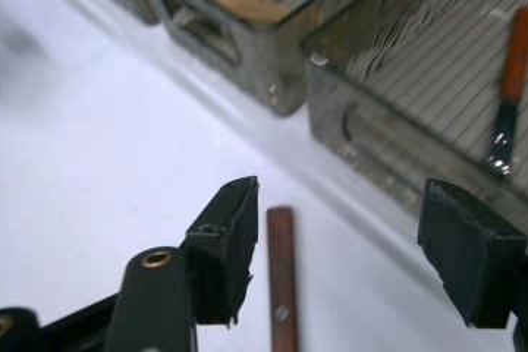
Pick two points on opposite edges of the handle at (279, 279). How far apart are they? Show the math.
True span ≈ 1.4 cm
Edges: (270, 279), (295, 279)
Span in pixels = 295 - 270 = 25 px
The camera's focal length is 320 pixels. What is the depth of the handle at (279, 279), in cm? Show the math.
Depth = focal length × true span / span in pixels = 320 × 1.4 / 25 = 17.9 cm
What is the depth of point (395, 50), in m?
0.250
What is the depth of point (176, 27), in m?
0.249
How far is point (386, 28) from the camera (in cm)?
21.8
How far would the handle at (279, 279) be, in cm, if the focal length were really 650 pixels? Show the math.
Depth = focal length × true span / span in pixels = 650 × 1.4 / 25 = 36.4 cm
